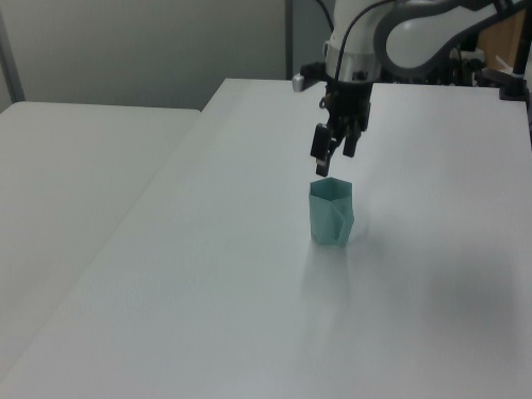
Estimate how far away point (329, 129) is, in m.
1.072
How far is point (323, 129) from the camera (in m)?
1.079
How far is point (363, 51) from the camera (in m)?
1.007
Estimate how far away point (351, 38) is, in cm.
100.2
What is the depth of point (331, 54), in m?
1.040
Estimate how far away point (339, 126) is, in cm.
109.9
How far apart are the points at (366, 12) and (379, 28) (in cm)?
6.9
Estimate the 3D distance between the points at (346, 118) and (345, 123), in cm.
0.9
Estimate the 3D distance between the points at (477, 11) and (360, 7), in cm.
17.7
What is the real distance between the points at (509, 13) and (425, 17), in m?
0.103
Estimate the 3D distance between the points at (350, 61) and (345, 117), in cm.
11.0
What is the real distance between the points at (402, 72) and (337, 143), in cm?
20.3
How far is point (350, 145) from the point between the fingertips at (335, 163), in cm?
4.8
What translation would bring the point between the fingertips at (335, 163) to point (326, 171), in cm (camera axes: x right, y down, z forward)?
-2.6, 2.0, -3.9
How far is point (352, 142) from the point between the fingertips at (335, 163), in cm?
5.2
